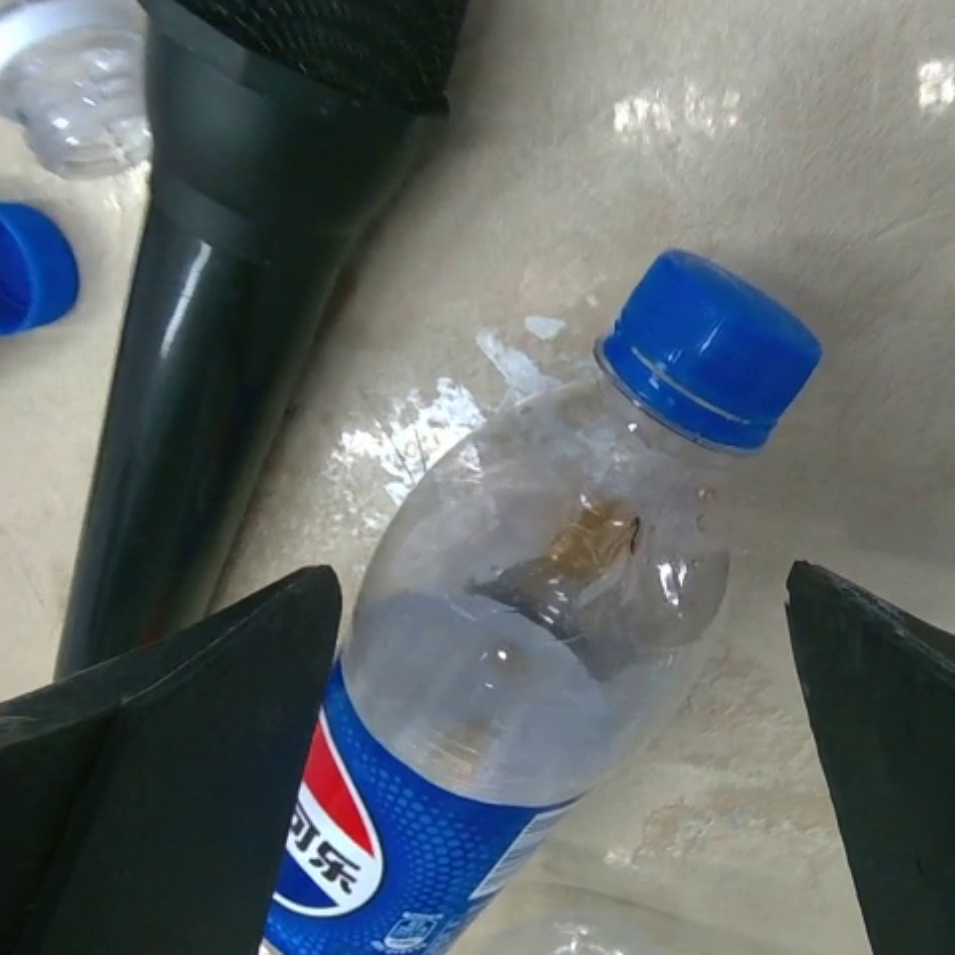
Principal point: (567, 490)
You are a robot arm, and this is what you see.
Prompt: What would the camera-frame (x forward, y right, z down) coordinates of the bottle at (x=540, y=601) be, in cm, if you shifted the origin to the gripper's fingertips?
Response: (-2.1, -0.3, 0.0)

